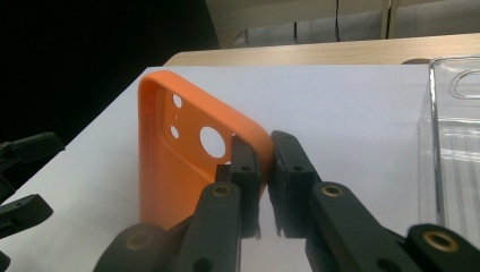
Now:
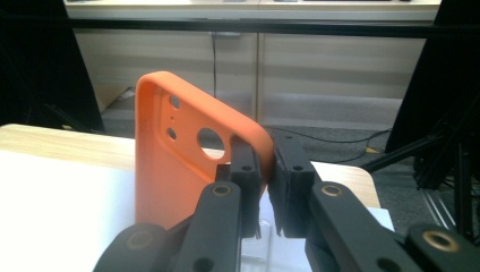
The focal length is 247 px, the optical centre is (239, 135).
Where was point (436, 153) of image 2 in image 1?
out of view
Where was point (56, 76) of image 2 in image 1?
[185, 26]
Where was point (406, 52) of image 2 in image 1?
out of view
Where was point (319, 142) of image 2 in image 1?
out of view
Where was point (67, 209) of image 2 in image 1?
[262, 98]
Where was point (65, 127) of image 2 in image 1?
hidden
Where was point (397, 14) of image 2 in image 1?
out of view
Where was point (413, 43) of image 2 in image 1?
out of view
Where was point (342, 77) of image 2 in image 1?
out of view
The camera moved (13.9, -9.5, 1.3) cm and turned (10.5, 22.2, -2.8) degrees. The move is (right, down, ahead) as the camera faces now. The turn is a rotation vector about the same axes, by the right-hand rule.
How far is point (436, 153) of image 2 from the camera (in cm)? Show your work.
In image 1: out of view, so can't triangulate
Depth by eye ≈ 111.8 cm
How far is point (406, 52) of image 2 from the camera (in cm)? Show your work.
In image 1: out of view, so can't triangulate
Depth by eye ≈ 125.3 cm
